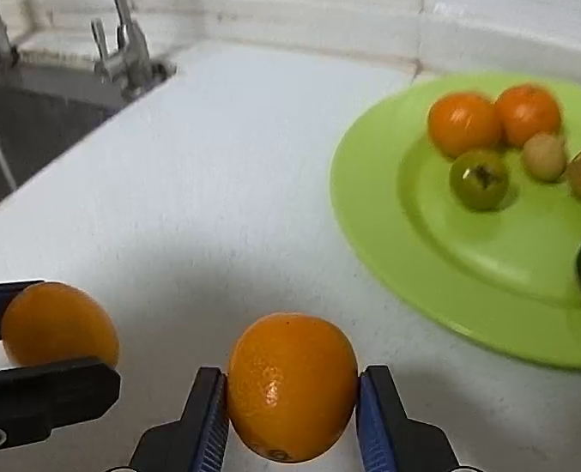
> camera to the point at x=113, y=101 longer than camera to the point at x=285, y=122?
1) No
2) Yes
2
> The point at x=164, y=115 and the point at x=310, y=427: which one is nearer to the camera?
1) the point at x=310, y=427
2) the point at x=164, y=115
1
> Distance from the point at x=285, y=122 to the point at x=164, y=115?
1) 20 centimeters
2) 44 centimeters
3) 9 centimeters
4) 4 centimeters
3
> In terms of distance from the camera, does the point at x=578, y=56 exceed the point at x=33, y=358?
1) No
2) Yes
2
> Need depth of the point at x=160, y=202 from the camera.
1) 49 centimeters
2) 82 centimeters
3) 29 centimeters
3
